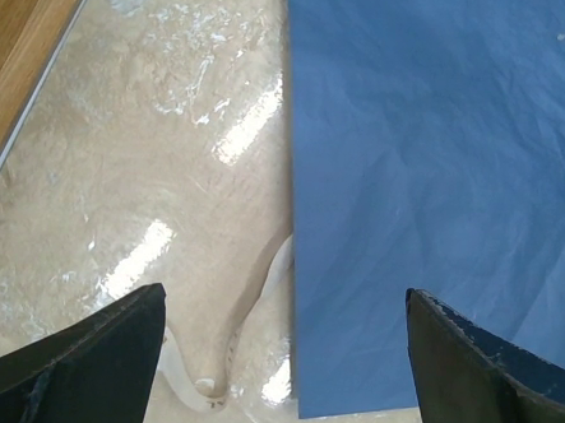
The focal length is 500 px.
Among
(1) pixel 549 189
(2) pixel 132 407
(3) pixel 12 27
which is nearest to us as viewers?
(2) pixel 132 407

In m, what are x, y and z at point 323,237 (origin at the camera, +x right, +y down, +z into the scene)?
(0.028, 0.018, 0.340)

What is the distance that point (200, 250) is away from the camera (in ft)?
1.155

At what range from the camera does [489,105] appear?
369 mm

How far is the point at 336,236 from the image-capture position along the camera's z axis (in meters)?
0.340

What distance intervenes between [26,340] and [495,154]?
35.7 cm

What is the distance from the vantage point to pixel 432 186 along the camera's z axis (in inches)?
13.97

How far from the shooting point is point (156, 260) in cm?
34.9

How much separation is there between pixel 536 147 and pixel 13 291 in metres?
0.391

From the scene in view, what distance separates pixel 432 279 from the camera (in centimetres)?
35.1

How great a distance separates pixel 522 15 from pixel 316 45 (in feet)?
0.563

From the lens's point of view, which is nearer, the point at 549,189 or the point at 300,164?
the point at 300,164

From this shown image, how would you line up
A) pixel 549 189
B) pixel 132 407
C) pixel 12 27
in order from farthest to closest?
pixel 549 189
pixel 12 27
pixel 132 407

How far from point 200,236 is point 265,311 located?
0.070 m

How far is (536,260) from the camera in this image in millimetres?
369

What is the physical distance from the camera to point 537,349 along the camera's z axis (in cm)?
36.6

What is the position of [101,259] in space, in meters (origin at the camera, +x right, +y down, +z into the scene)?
(-0.123, 0.033, 0.345)

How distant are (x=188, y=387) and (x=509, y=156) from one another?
0.951ft

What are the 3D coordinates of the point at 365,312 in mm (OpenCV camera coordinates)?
(58, 70, 342)

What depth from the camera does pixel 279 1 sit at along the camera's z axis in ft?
1.182

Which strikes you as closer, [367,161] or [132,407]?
[132,407]

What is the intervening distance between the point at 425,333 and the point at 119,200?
10.65 inches

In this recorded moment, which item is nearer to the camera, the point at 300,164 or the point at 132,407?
the point at 132,407
